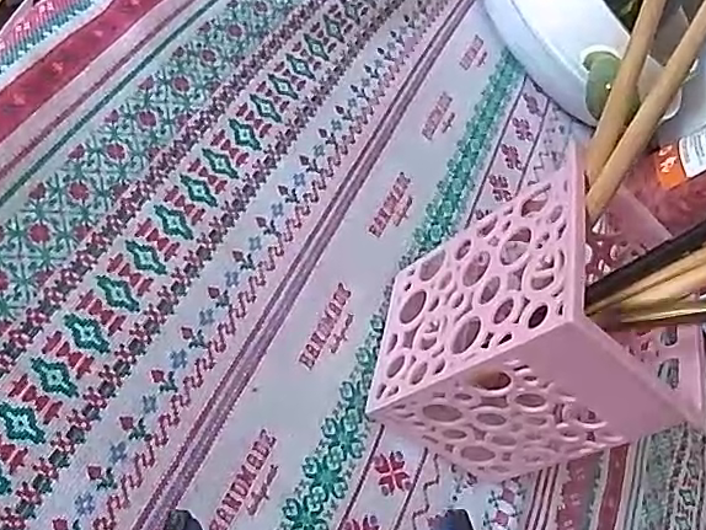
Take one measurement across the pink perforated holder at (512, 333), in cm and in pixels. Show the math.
Actual span ≈ 9.3 cm
Opposite edges: (449, 240), (566, 462)
Apparent span = sqrt((566 - 449)^2 + (462 - 240)^2) = 251 px
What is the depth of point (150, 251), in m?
0.246
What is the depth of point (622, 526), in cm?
35.0
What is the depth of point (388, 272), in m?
0.308
